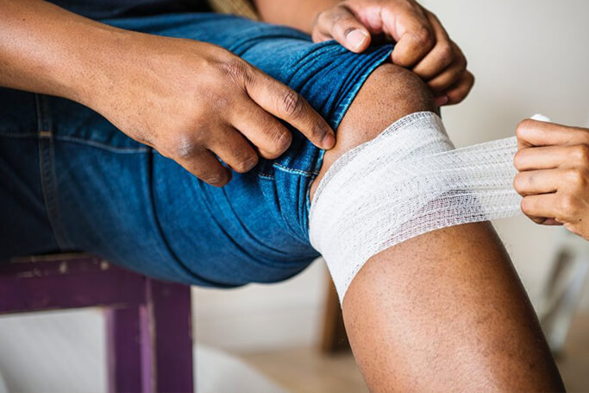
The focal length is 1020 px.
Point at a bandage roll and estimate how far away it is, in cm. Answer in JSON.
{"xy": [406, 193], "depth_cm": 76.9}
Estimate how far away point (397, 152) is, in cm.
77.9
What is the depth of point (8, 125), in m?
0.925
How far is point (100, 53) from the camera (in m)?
0.835
